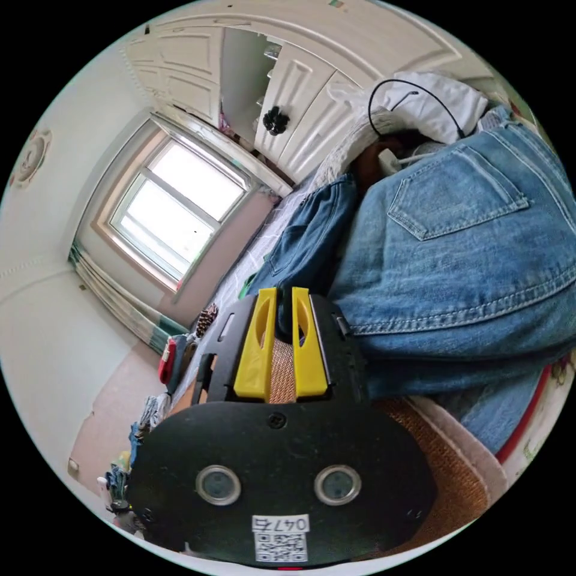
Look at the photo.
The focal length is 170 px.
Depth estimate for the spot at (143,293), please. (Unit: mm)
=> about 1857 millimetres
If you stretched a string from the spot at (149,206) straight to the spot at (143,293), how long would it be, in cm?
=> about 126.0 centimetres
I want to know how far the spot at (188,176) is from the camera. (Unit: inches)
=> about 68.8 inches
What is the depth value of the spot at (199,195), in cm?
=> about 192.1 centimetres
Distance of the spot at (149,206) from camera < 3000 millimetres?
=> yes
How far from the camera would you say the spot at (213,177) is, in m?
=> about 1.875 metres
